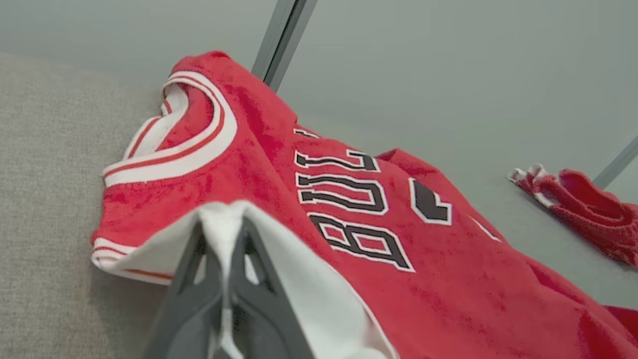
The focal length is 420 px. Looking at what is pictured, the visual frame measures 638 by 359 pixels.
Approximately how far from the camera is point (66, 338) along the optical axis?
15.6 centimetres

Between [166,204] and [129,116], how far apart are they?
12.4cm

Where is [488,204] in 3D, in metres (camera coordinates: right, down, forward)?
(0.162, 0.025, 0.458)

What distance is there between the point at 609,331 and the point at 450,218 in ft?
0.352

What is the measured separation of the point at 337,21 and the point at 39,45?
0.479 meters

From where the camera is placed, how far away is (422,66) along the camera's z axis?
872 millimetres

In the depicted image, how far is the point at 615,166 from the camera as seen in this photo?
1301 millimetres

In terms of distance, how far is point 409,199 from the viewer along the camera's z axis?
0.291 meters

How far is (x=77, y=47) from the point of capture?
22.92 inches

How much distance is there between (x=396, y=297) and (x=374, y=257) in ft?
0.088

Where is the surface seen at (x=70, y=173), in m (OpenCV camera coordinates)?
(-0.143, -0.003, 0.226)

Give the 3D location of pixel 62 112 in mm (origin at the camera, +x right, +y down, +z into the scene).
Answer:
(-180, -47, 275)

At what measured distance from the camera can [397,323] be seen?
247 millimetres

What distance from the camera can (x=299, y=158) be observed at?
300mm

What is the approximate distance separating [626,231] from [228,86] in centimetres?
40.9

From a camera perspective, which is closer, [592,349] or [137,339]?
[137,339]

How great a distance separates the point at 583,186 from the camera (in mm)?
522

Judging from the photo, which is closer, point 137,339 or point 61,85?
point 137,339

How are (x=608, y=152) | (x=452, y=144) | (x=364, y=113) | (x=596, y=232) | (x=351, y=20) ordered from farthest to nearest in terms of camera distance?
(x=608, y=152) → (x=452, y=144) → (x=364, y=113) → (x=351, y=20) → (x=596, y=232)

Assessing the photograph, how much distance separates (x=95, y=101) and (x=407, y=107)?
71.3cm

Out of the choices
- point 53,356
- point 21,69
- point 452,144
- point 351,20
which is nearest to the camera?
point 53,356

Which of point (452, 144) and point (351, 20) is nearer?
point (351, 20)

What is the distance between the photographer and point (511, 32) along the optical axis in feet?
2.930
